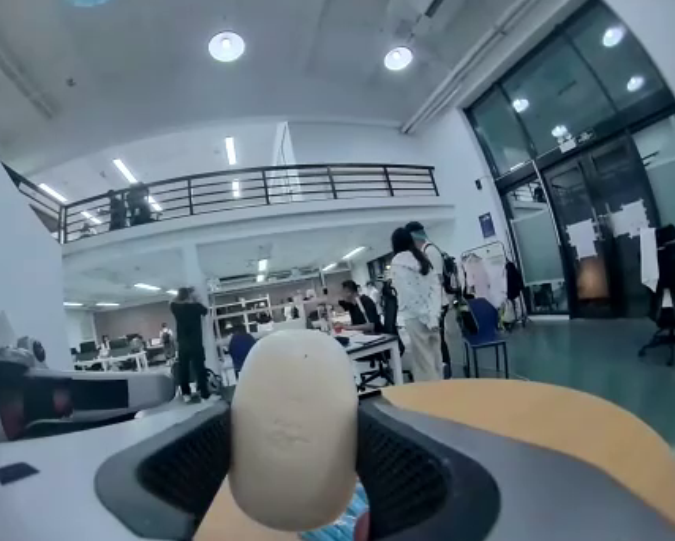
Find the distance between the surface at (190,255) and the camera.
3.10 m.

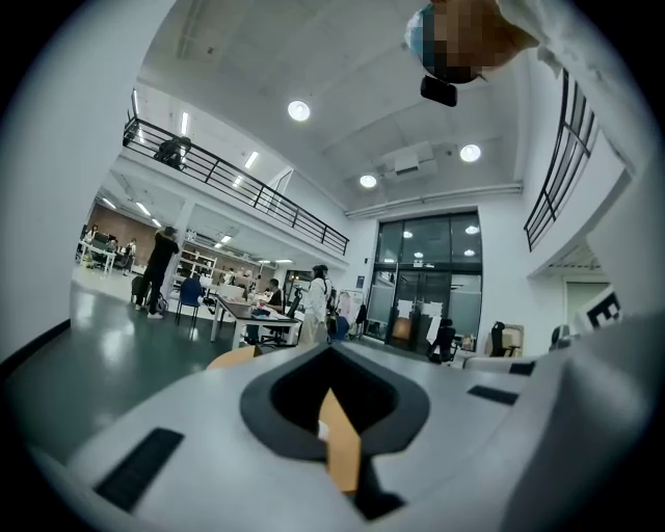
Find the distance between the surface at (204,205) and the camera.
2.54 m.

